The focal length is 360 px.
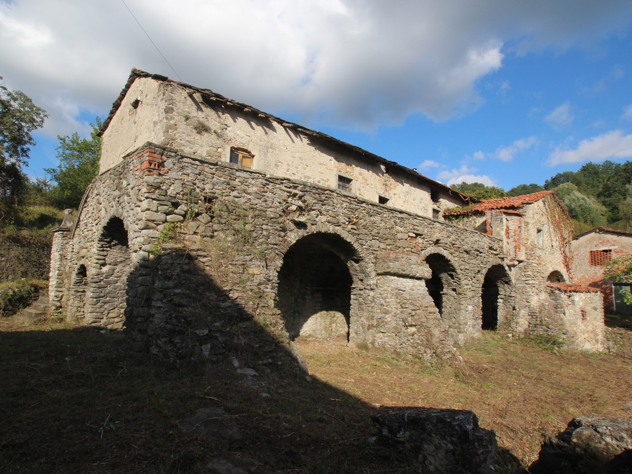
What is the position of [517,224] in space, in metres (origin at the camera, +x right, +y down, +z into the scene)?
(9.21, -0.59, 16.51)

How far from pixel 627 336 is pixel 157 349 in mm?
17963

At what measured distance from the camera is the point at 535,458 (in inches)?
217

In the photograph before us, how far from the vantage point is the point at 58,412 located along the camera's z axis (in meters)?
4.51

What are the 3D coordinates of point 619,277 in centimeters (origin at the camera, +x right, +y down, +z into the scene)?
(1420, 190, 1685)

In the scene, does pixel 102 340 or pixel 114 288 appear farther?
pixel 114 288

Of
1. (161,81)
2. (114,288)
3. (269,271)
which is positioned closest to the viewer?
(269,271)

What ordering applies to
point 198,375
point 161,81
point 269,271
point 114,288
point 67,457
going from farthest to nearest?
point 161,81
point 114,288
point 269,271
point 198,375
point 67,457

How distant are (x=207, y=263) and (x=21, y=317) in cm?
866

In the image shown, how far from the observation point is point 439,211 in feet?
66.9

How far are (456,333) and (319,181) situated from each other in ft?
26.4

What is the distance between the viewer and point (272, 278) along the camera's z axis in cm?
788

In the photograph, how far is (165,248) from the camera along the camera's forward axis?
679cm

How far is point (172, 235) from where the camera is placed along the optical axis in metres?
6.97

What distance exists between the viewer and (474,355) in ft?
41.0

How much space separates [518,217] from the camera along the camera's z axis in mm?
16541

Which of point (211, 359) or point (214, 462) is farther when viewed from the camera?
point (211, 359)

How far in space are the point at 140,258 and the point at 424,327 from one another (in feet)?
24.3

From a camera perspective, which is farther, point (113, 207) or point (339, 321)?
point (339, 321)

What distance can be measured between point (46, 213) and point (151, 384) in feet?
71.8

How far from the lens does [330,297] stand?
13019 millimetres

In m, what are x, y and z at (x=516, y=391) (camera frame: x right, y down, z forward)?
(4.77, 3.68, 8.58)

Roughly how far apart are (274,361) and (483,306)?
14.5m
